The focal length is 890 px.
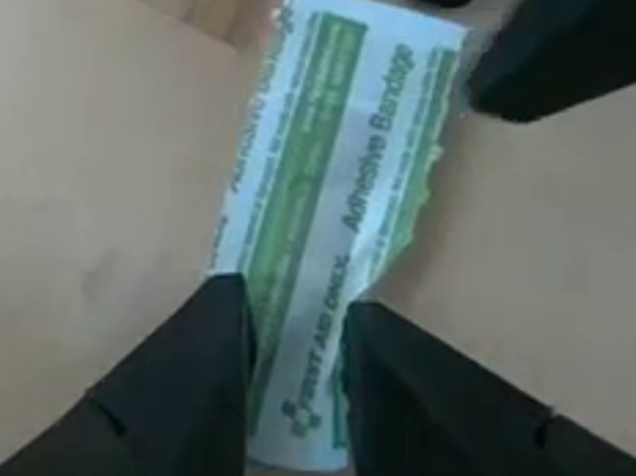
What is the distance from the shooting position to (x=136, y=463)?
0.066 m

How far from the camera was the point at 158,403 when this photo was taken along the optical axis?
0.251 feet

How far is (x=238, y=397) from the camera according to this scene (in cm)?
9.3

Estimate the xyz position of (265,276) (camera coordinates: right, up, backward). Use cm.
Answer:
(-0.7, -0.5, -10.8)

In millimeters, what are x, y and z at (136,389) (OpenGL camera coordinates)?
(-16, -13, -79)

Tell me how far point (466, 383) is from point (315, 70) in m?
0.046

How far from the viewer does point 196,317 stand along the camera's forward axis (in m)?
0.097

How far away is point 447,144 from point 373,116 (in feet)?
0.035

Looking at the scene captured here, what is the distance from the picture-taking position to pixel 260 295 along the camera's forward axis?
10.8 cm

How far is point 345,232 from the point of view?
110 millimetres

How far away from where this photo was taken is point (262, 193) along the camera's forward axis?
109 mm

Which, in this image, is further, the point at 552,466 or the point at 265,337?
the point at 265,337

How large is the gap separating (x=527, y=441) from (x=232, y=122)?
54mm

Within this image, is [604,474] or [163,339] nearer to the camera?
[604,474]

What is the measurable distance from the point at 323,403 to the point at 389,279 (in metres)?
0.017

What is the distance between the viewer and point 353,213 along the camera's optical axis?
0.111 meters

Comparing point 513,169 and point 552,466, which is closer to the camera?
point 552,466
